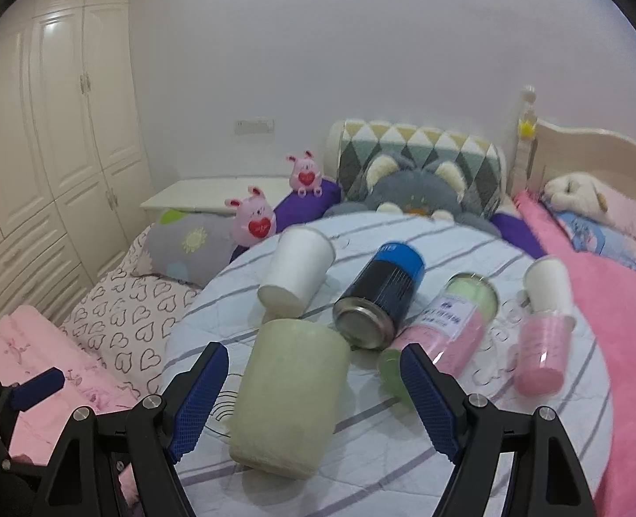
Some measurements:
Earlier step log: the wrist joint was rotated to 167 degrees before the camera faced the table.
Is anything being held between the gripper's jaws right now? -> No, it isn't holding anything
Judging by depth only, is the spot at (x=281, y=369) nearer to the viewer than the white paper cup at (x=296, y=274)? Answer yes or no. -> yes
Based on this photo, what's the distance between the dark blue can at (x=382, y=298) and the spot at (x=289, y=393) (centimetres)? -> 11.5
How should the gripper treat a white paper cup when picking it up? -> Grip it gently to avoid crushing
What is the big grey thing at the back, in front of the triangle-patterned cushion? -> A stuffed animal
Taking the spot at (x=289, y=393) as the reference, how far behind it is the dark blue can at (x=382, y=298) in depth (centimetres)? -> 7.5
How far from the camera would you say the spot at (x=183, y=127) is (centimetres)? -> 134.8
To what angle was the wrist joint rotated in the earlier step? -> The wrist joint was rotated to 167 degrees.
